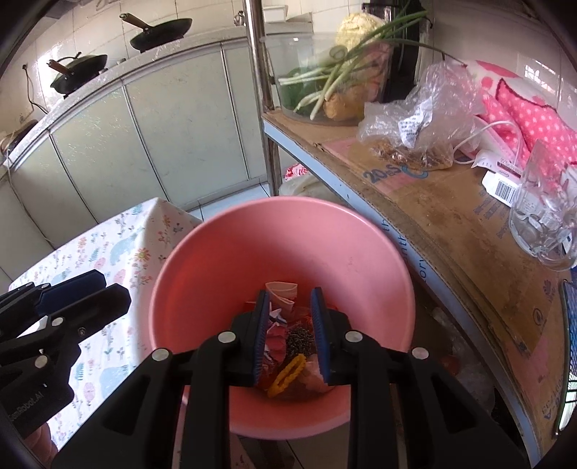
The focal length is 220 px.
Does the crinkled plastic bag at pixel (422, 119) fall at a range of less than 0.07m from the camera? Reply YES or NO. NO
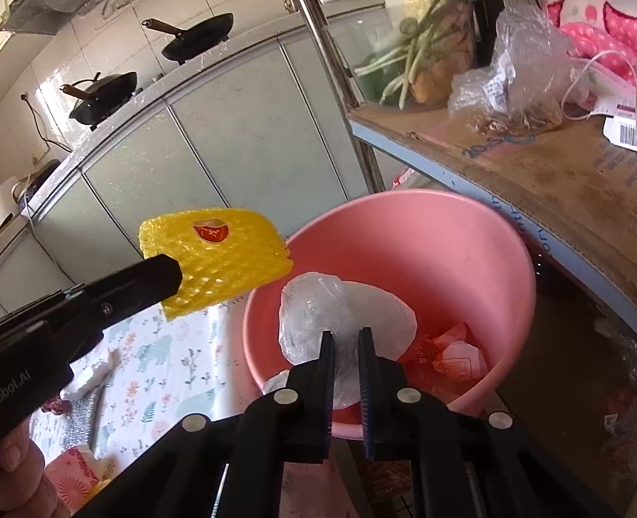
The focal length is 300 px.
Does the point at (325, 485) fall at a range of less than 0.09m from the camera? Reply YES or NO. NO
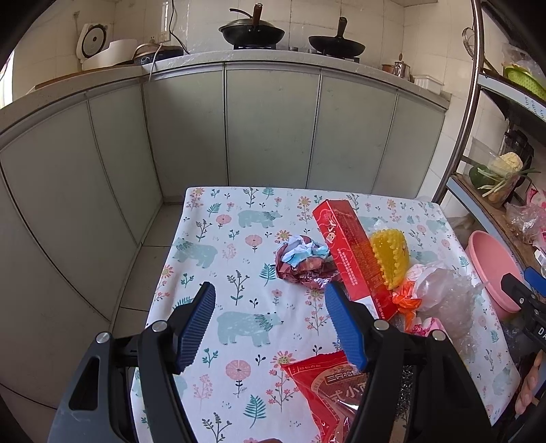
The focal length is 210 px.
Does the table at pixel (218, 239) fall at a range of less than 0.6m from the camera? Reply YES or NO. YES
